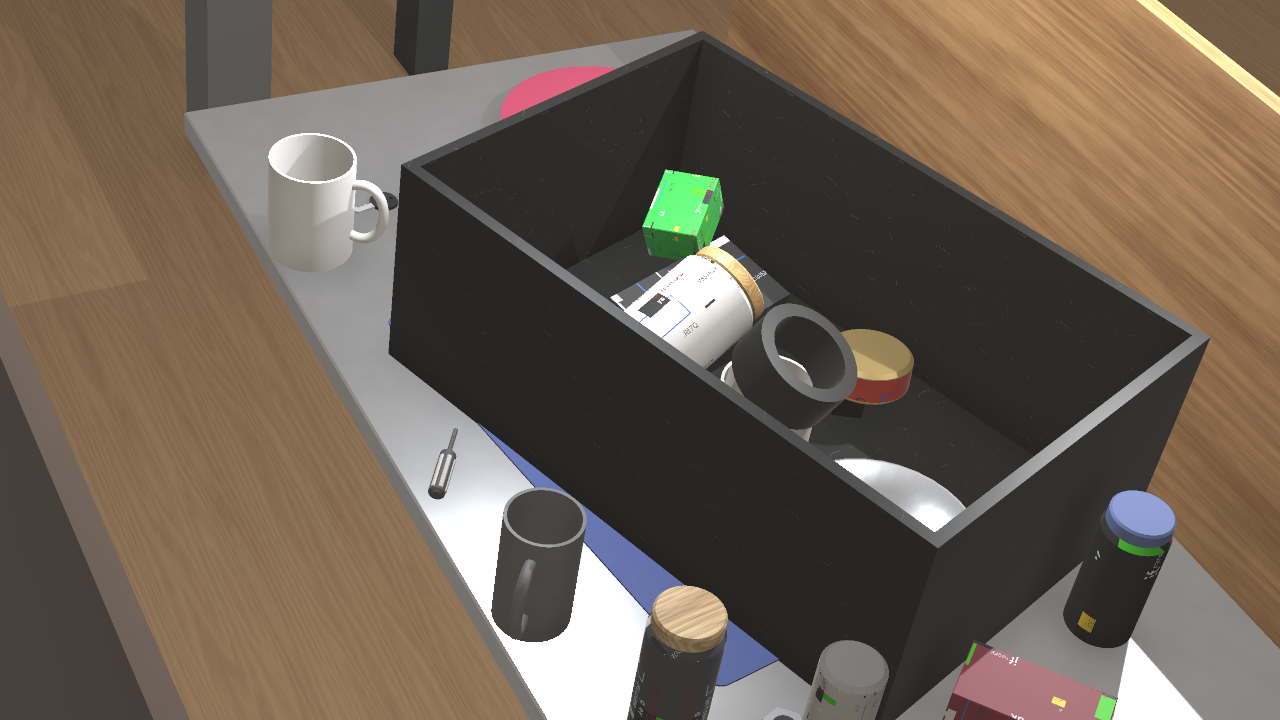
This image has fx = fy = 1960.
For this image, determine the depth of the mug at pixel (535, 568).
Answer:
1.56 meters
Which of these is closer to the viewer: the can at pixel (879, 366) or the jar at pixel (679, 656)?
Answer:
the jar
Tell me how far into the scene the spot at (607, 666) sits, measured from the camera.
Answer:
1.61 meters
Find the distance between the spot at (301, 375) and the camera.
Answer:
2.99 meters
